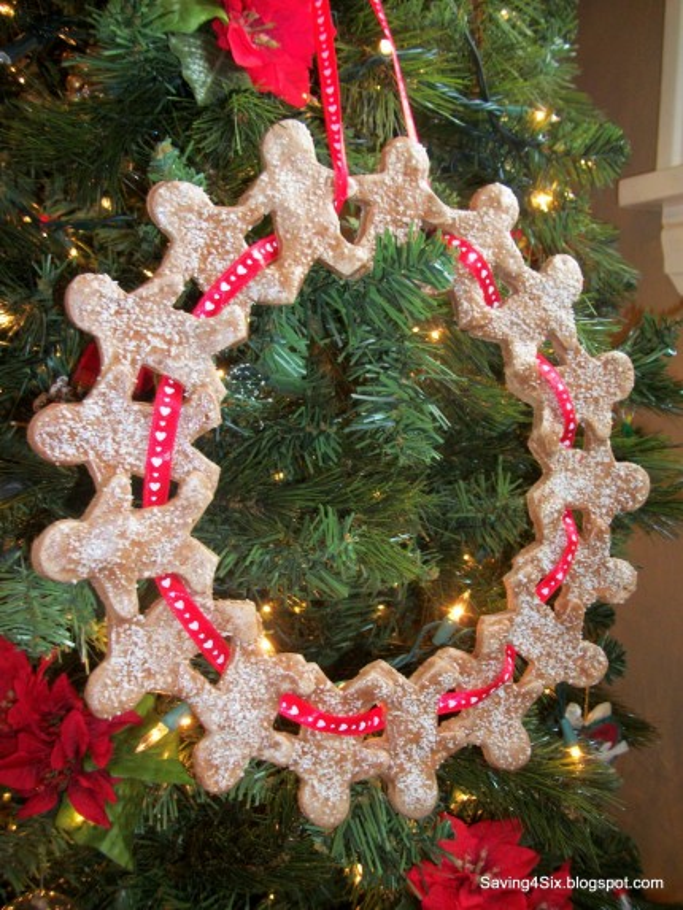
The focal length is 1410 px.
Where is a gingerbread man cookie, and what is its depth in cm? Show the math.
Position in the image: (297, 215)
Edge pixels: (285, 121), (293, 302)
Size in the image = √((293 − 285)² + (302 − 121)²) = 181 px
True size ≈ 7.8 cm
Depth = focal length × true size ÷ size in the image = 1410 × 7.8 ÷ 181 = 60.8 cm
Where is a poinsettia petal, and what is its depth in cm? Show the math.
Position in the image: (283, 80)
Edge pixels: (250, 69), (308, 91)
Size in the image = √((308 − 250)² + (91 − 69)²) = 62 px
True size ≈ 2.8 cm
Depth = focal length × true size ÷ size in the image = 1410 × 2.8 ÷ 62 = 63.7 cm
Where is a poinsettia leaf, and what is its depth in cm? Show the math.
Position in the image: (118, 829)
Edge pixels: (73, 837), (140, 810)
Size in the image = √((140 − 73)² + (837 − 810)²) = 72 px
True size ≈ 3.2 cm
Depth = focal length × true size ÷ size in the image = 1410 × 3.2 ÷ 72 = 62.7 cm
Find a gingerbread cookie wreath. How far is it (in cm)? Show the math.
Position in the image: (188, 407)
Edge pixels: (269, 131), (402, 812)
Size in the image = √((402 − 269)² + (812 − 131)²) = 694 px
True size ≈ 30.3 cm
Depth = focal length × true size ÷ size in the image = 1410 × 30.3 ÷ 694 = 61.6 cm
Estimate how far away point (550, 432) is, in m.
0.677
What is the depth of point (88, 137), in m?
0.670
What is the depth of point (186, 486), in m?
0.587
